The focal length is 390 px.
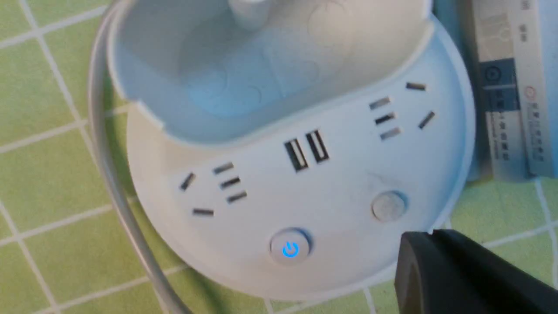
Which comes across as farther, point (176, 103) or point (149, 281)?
point (149, 281)

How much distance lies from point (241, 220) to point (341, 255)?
0.141 ft

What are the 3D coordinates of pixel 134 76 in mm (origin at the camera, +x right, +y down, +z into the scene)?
(-33, -19, 89)

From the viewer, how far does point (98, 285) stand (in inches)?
7.29

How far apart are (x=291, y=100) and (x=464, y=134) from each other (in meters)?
0.069

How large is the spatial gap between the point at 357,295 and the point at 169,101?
0.135 metres

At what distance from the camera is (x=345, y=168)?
149 mm

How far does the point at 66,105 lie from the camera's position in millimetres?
165

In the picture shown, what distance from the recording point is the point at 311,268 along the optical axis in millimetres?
158

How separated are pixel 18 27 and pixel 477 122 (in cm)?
19.1

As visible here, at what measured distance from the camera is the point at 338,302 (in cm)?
19.3

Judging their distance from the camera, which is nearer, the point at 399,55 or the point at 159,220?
the point at 399,55

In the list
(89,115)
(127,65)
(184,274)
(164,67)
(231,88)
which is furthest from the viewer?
(184,274)

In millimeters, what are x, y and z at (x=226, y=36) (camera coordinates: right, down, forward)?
(-19, -43, 136)

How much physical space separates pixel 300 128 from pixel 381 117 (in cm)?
3.0

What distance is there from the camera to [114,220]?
179mm

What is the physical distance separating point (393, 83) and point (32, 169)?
0.504 feet

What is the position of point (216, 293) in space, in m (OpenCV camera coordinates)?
(-0.031, 0.063, 0.189)

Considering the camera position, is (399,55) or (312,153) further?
(312,153)

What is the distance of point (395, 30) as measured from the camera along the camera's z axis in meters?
0.102

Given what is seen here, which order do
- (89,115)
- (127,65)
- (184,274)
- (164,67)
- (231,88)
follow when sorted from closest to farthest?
(127,65)
(164,67)
(231,88)
(89,115)
(184,274)

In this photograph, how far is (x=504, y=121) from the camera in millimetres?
155

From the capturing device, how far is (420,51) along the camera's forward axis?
8.6cm
